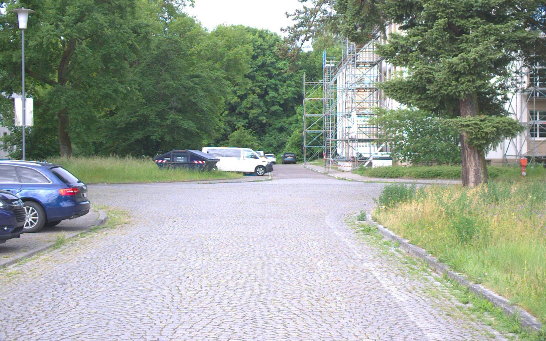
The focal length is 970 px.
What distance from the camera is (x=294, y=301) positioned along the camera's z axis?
1031 cm

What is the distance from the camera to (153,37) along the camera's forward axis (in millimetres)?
71032

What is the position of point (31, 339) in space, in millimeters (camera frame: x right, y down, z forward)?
(-1959, 1406, 7978)

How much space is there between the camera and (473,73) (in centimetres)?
2558

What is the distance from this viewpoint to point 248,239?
17812 mm

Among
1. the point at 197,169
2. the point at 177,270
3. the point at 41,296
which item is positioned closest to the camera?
the point at 41,296

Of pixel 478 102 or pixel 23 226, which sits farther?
pixel 478 102

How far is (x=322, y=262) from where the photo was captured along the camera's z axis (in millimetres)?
14327

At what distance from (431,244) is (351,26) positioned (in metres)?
18.5

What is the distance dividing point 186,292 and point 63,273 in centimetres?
271

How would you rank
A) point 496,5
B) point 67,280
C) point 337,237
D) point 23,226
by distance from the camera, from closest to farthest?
point 67,280
point 23,226
point 337,237
point 496,5

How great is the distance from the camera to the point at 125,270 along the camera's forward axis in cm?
1284

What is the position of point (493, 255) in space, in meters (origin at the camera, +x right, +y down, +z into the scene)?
(2.94, 1.16, 12.88)

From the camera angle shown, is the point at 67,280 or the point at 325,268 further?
the point at 325,268

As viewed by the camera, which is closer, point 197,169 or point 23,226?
point 23,226

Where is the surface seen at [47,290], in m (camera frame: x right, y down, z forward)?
(-2.51, 1.38, 10.92)

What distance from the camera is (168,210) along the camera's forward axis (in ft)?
88.4

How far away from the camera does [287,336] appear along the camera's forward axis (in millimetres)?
8246

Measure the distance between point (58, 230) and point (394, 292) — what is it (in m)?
11.3

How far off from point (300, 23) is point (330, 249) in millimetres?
16399

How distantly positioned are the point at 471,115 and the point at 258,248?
13259 millimetres

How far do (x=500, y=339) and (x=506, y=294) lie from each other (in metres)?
1.61

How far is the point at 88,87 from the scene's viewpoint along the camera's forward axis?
244ft
